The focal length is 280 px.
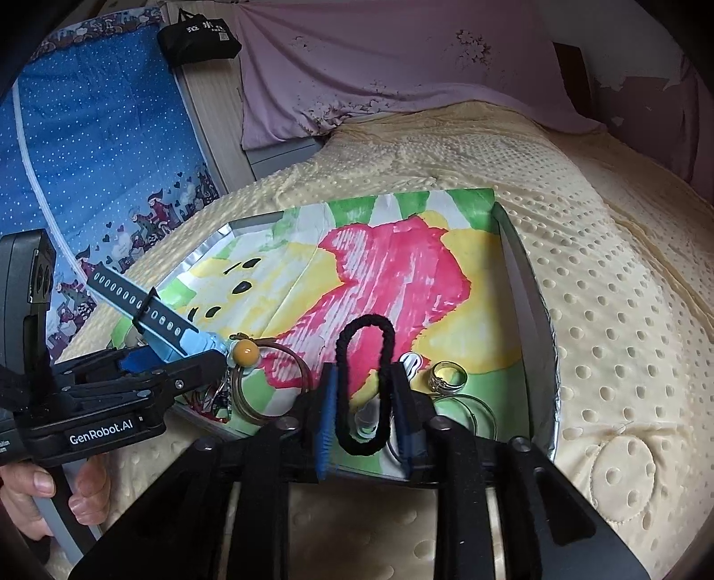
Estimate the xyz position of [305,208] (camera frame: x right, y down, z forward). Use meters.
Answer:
(-0.064, -0.110, 0.309)

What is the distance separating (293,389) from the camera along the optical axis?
0.509 ft

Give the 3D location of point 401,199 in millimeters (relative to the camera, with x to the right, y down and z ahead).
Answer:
(44, -106, 269)

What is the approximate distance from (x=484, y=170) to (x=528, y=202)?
0.149 m

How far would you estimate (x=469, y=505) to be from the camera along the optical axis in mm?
44

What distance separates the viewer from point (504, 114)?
0.714 meters

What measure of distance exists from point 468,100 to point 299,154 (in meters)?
0.814

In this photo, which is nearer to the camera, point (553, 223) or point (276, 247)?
point (553, 223)

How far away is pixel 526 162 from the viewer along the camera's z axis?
38.6cm

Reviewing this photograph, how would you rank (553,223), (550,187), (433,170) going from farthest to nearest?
(433,170)
(550,187)
(553,223)

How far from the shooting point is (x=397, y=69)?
0.976 meters

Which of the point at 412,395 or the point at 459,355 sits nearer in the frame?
the point at 412,395

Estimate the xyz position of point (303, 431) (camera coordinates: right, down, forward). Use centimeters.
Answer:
(-1.7, 4.0, 7.6)

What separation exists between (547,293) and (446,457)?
0.542 ft

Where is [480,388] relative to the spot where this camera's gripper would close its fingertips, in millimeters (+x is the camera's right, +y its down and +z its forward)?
(64, 10, 2)

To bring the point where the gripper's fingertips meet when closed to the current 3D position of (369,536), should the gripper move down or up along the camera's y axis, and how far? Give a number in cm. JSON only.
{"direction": "down", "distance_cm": 6.6}

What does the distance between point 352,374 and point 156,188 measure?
1.080 m

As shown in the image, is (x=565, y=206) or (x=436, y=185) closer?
(x=565, y=206)

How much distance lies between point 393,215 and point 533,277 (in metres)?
0.165

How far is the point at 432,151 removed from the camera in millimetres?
538

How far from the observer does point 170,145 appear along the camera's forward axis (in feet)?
2.562

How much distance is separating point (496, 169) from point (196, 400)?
502 millimetres

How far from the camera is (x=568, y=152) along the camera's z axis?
55.8cm

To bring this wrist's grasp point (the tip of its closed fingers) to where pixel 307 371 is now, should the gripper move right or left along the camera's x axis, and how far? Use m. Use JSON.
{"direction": "left", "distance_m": 0.033}

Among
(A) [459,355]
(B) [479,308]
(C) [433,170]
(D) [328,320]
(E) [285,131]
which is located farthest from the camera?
(E) [285,131]

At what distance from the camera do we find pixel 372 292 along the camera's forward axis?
217 mm

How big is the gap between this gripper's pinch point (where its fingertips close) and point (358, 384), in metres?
0.027
